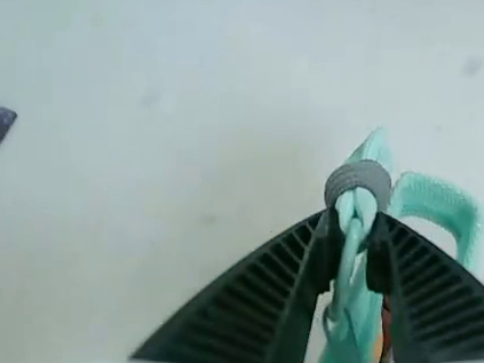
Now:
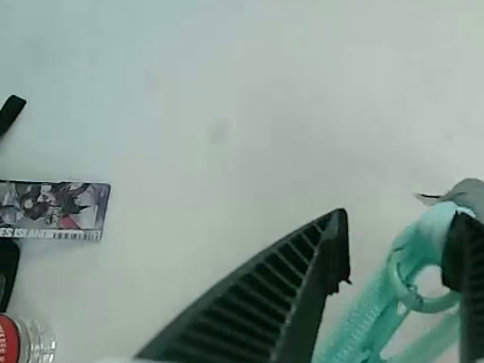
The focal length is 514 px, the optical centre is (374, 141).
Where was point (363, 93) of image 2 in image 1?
[329, 99]
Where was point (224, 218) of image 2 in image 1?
[154, 173]
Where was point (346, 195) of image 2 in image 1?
[282, 186]
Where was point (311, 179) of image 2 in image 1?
[254, 161]
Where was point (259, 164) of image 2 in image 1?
[207, 133]
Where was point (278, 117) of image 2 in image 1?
[241, 96]
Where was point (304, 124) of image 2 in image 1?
[265, 110]
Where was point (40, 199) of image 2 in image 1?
out of view
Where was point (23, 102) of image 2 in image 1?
out of view
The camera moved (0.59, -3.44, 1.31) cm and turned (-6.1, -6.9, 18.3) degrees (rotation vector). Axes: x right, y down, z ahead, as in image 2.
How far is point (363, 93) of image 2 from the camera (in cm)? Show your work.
Match in image 1: (329, 99)
Lens distortion: small
Without the rotation = (329, 99) rotated by (6.1, 6.9, -18.3) degrees = (370, 51)
Shift in y = 51 - 93 = -42 px
Pixels from centre = 51 - 141 = -90 px
Depth = (focal length · move down - pixels from centre · move ahead) / shift = (514 · (-3.44) - (-90) · 1.31) / (-42) = (-1768.16 - (-117.9)) / (-42) = -1650.26 / (-42) = 39.3 cm
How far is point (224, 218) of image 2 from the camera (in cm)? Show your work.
Match in image 1: (154, 173)
Lens distortion: small
Without the rotation = (154, 173) rotated by (6.1, 6.9, -18.3) degrees = (236, 174)
Shift in y = 174 - 218 = -44 px
Pixels from centre = 174 - 141 = 33 px
Depth = (focal length · move down - pixels from centre · move ahead) / shift = (514 · (-3.44) - 33 · 1.31) / (-44) = (-1768.16 - 43.23) / (-44) = -1811.39 / (-44) = 41.2 cm
